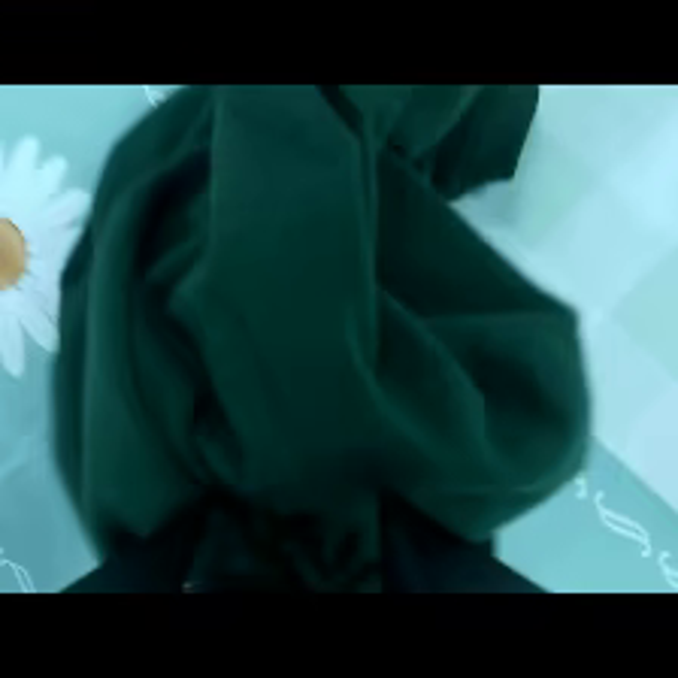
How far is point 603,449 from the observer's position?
0.287 m

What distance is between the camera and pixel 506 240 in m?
0.290

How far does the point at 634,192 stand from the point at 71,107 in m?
0.257

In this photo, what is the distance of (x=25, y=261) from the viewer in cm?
35.4

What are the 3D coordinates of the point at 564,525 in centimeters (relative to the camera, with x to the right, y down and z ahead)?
(11.4, 6.3, 29.4)

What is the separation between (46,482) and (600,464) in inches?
10.48

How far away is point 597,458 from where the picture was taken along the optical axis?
11.34 inches

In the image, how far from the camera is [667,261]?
275mm

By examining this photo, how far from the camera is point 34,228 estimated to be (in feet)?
1.152

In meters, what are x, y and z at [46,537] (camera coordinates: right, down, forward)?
(-0.130, 0.084, 0.364)

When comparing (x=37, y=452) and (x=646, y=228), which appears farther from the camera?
(x=37, y=452)

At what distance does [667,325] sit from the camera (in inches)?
10.93

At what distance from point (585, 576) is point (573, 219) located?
5.88 inches

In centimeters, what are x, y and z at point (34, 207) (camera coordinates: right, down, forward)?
(-13.1, -8.5, 35.0)

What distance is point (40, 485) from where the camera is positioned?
361 mm

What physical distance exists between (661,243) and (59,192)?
0.275 meters

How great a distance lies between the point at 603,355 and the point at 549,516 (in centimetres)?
7.1

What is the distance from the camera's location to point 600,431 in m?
0.287

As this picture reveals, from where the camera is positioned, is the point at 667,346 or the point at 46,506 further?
the point at 46,506

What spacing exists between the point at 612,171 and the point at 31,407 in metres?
0.292

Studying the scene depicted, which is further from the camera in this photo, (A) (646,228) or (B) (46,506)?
(B) (46,506)
